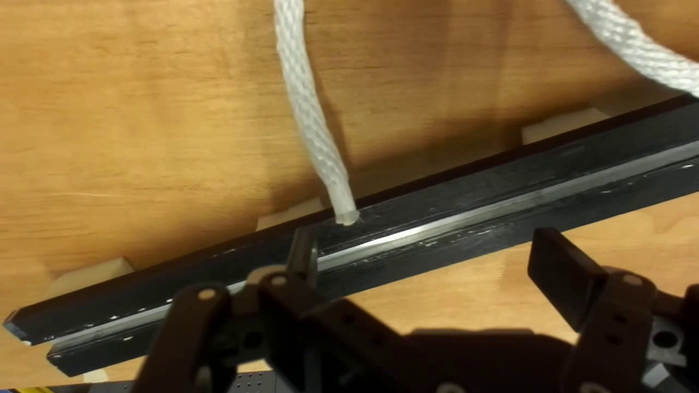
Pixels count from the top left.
Which object, pixel (190,19) or pixel (529,301), has more distance to the camera? -> pixel (529,301)
Camera distance of pixel (61,207)? (in meters) Digits only. -> 0.298
what is distance between pixel (529,301) and pixel (467,208)
(in meters) Digits only. -> 0.191
Pixel (323,236) is how far from the camera? (in meters) Digits only. -> 0.257
